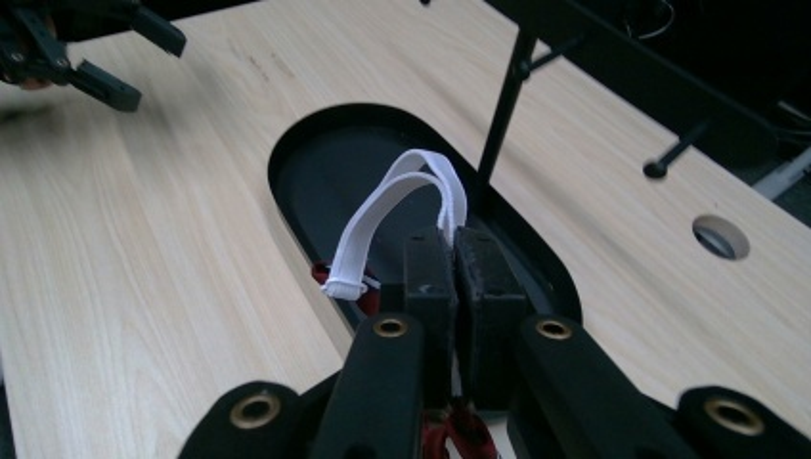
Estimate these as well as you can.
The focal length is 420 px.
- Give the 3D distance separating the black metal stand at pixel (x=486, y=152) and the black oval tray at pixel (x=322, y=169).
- About 15.5 cm
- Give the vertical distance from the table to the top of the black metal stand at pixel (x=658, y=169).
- About 18.1 cm
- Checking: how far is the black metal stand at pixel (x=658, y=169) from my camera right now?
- About 15.6 cm
